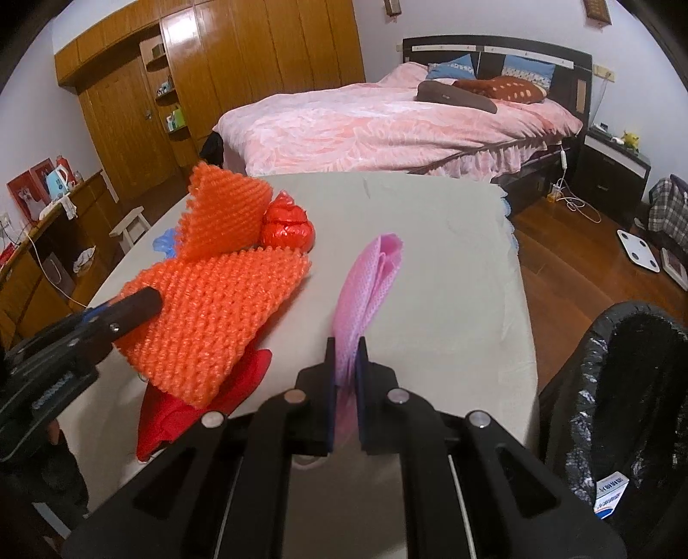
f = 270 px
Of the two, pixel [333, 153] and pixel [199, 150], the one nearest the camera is pixel [333, 153].
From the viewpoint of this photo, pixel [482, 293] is 19.5 cm away.
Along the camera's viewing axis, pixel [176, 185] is 241.1 cm out.
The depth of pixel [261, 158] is 54.0 cm.
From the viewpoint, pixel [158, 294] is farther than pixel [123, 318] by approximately 2.8 cm.
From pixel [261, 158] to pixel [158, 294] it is 50.9 cm.
